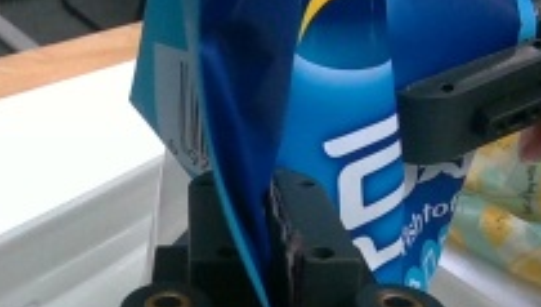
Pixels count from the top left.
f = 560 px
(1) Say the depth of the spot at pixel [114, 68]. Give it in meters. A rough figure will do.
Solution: Roughly 0.44 meters.
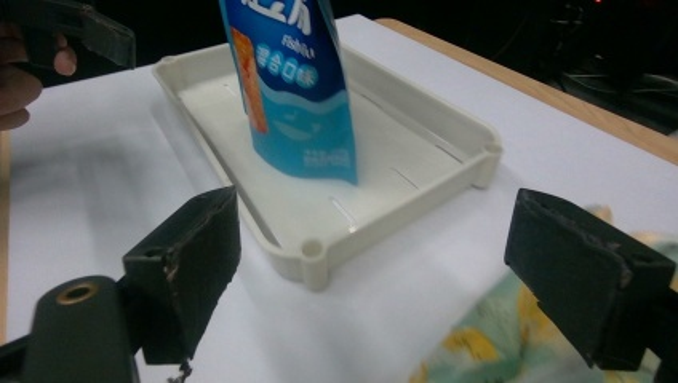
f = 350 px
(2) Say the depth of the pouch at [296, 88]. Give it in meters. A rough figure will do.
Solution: Roughly 0.23 meters.
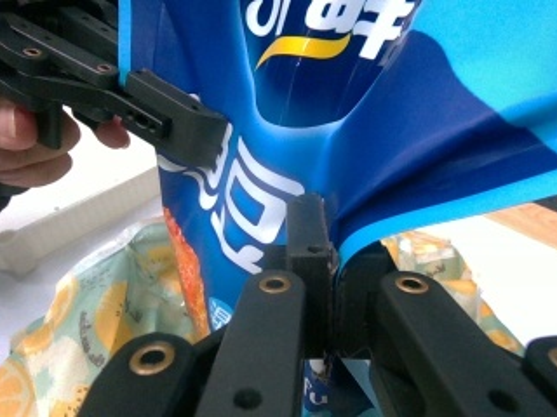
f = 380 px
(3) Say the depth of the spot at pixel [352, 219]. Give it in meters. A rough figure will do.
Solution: Roughly 0.09 meters.
